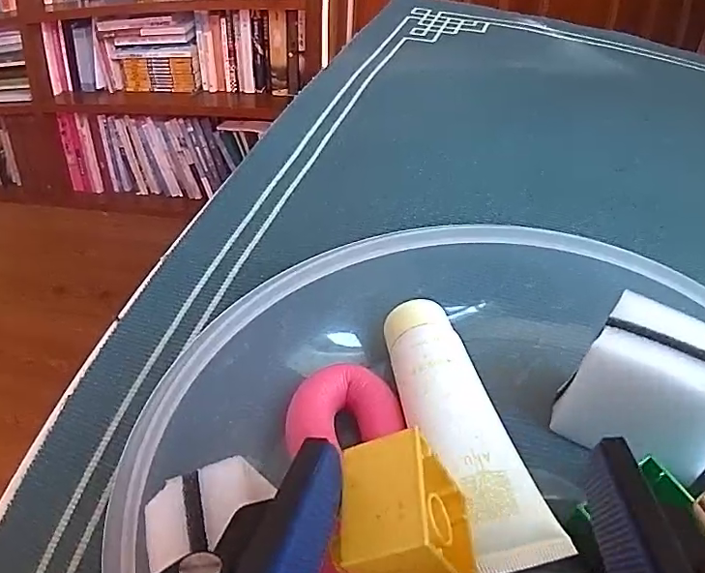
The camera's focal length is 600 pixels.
Q: Which is nearer to the camera, would you say: the spot at x=92, y=417 or the yellow plastic block at x=404, y=534?
A: the yellow plastic block at x=404, y=534
Q: Could you figure out which of the spot at x=183, y=417 and the spot at x=484, y=13 is farther away?
A: the spot at x=484, y=13
Q: Which is further off, the spot at x=426, y=344 or the spot at x=514, y=23?
A: the spot at x=514, y=23
Q: Pick the nearer of the spot at x=579, y=95 and the spot at x=75, y=183.
A: the spot at x=579, y=95
Q: Estimate the true distance between the yellow plastic block at x=404, y=534 and the spot at x=75, y=183.
A: ~171.3 cm
Q: If I drew a straight line from the spot at x=92, y=417 to the spot at x=426, y=344, how long would it be?
A: ~12.7 cm
